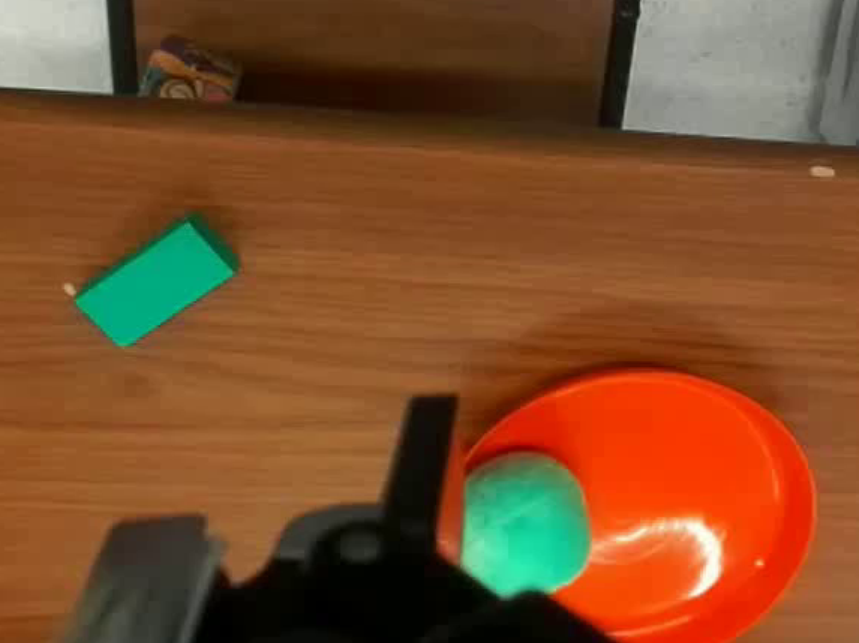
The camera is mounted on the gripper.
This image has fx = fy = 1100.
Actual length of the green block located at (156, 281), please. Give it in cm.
roughly 6.6 centimeters
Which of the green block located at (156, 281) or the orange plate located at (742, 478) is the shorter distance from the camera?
the green block
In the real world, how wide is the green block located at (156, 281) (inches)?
roughly 1.2 inches
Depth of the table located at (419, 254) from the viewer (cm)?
roughly 46.4 centimeters
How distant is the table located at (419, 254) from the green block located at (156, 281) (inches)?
roughly 4.1 inches
